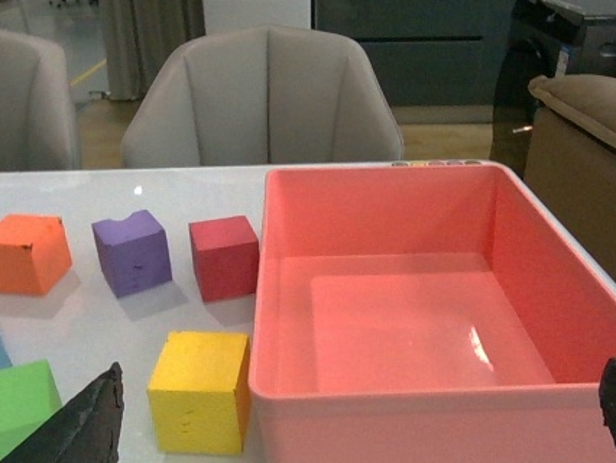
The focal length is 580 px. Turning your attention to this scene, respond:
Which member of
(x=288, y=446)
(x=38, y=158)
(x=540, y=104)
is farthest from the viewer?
(x=540, y=104)

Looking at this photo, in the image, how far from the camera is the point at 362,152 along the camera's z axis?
99.4cm

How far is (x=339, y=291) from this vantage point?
58.2 cm

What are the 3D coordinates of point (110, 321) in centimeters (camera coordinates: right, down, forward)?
(-19.0, 8.7, 54.5)

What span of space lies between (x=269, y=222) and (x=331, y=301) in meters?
0.108

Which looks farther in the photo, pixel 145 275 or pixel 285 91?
pixel 285 91

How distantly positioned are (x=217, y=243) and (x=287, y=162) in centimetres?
55.8

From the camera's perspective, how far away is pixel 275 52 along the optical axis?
106.7cm

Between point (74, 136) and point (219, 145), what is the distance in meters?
0.255

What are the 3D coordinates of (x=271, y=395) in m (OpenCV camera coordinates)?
(-0.020, 0.089, 0.310)

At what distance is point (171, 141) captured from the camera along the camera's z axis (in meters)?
1.009

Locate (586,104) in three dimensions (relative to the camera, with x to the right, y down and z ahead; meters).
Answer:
(0.708, -0.322, 1.489)

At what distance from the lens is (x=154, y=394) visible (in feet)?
1.227

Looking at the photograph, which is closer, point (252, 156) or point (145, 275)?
point (145, 275)

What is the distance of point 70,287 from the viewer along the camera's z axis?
1.948ft

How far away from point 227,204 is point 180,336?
36.6 centimetres

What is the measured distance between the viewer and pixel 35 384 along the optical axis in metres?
0.376

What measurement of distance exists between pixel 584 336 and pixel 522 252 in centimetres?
13.1

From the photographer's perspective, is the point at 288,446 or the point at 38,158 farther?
the point at 38,158

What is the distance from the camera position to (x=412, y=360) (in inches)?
19.33

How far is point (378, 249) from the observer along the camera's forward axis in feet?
2.085

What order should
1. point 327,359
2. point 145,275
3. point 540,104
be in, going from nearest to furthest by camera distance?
point 327,359, point 145,275, point 540,104

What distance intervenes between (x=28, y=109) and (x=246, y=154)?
39.9 centimetres
